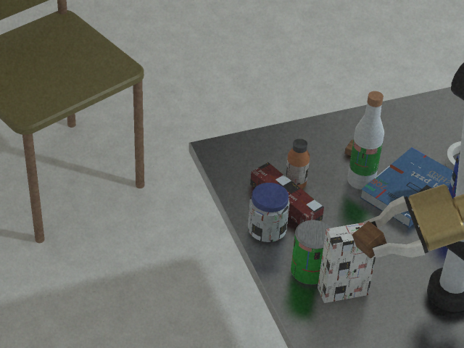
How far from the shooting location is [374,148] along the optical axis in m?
2.174

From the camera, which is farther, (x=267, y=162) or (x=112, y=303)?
(x=112, y=303)

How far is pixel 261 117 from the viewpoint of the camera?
367.8 cm

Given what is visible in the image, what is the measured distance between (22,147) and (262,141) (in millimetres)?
1391

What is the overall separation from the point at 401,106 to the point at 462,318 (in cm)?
62.7

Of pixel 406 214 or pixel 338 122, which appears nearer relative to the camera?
pixel 406 214

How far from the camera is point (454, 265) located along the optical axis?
195.9 cm

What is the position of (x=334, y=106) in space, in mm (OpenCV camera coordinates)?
(360, -236, 3738)

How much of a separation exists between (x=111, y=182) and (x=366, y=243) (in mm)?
1869

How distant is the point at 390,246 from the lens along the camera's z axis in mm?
1636

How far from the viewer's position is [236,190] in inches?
87.96

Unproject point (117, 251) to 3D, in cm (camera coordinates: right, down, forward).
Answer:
(-34.5, 23.2, 319.6)

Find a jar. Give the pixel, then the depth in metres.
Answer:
(268,212), 2.071 metres

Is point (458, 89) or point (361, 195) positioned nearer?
point (458, 89)

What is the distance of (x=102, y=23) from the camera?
13.272 feet

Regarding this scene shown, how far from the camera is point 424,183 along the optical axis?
223.5cm

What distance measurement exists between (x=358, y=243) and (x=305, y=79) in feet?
7.307

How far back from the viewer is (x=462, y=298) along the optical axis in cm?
199.6
